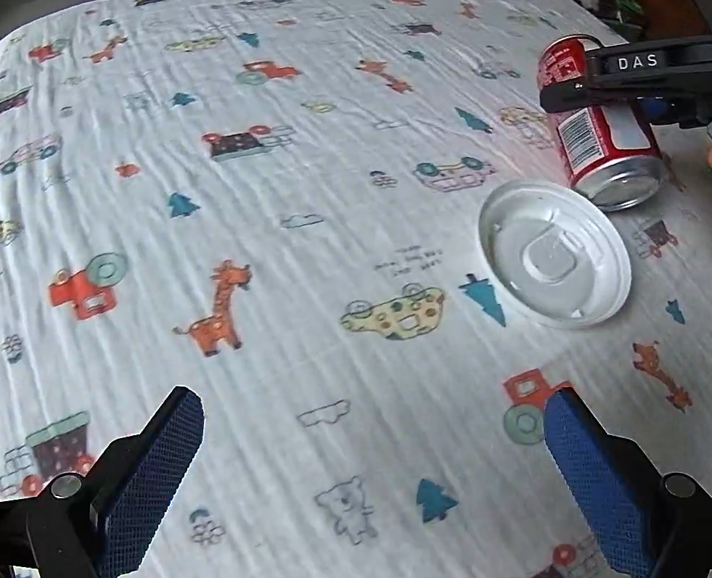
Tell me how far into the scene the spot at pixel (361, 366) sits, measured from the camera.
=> approx. 0.192 m
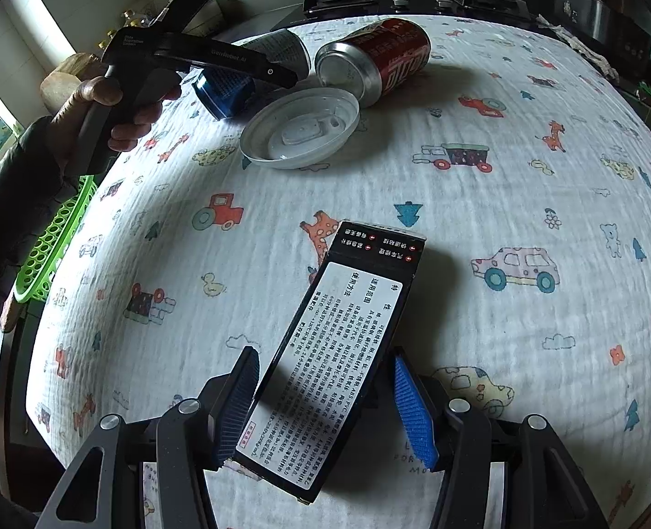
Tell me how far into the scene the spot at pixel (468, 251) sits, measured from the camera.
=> approx. 0.136 m
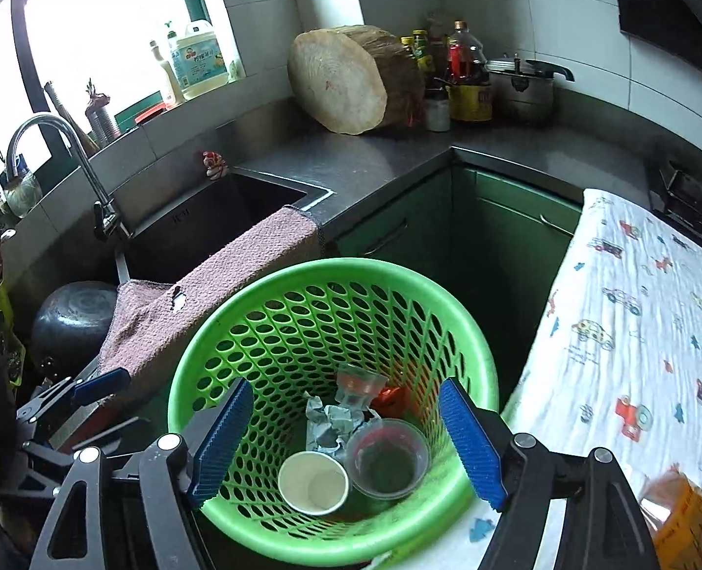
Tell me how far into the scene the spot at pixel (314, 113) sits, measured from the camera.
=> approx. 0.757 m
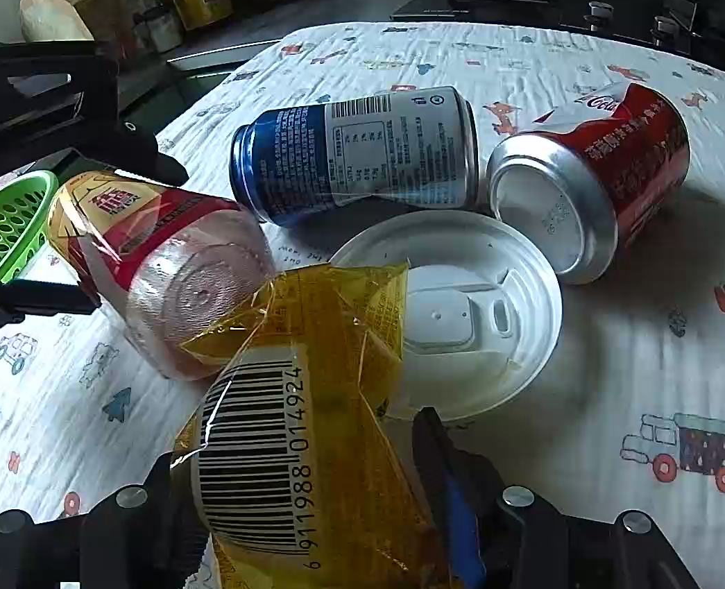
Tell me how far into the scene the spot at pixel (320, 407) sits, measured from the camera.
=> approx. 0.088 m
